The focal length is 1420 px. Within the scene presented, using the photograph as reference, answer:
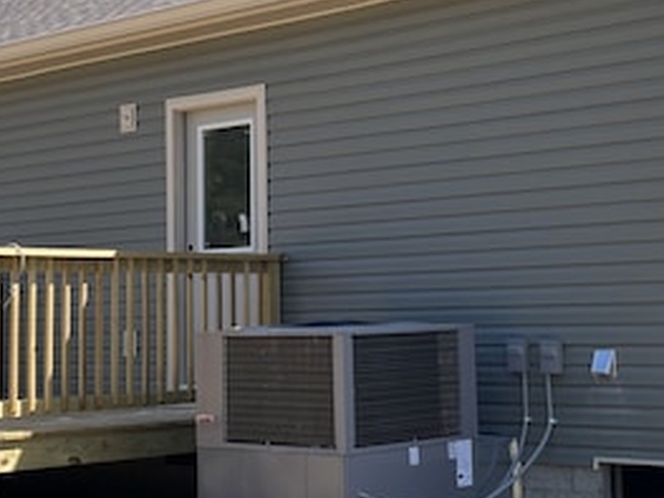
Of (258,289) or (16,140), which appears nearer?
(258,289)

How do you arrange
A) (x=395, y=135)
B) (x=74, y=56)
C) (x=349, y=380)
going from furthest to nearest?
(x=74, y=56), (x=395, y=135), (x=349, y=380)

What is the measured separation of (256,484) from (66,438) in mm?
1169

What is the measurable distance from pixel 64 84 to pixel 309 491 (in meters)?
4.48

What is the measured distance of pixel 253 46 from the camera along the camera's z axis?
349 inches

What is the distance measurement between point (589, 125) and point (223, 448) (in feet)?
8.07

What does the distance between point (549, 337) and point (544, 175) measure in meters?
0.83

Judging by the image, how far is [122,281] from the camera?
9.82 metres

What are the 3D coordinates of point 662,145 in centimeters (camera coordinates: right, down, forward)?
(161, -50, 689)

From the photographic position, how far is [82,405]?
7.85m

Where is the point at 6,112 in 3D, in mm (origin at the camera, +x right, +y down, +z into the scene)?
(-2432, -1020, 10611)

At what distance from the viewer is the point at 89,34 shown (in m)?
9.29

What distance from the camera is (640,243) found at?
6959 mm

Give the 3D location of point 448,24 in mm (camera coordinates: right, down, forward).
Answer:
(642, -1242, 7799)

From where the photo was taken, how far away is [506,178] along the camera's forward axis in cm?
753

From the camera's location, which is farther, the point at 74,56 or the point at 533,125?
the point at 74,56

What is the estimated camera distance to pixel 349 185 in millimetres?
8352

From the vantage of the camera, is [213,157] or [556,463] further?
[213,157]

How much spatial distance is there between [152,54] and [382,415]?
3.71m

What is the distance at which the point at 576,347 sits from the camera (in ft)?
23.6

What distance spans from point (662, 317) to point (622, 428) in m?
0.59

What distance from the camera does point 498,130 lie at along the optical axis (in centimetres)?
756

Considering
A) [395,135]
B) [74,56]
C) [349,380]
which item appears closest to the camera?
[349,380]
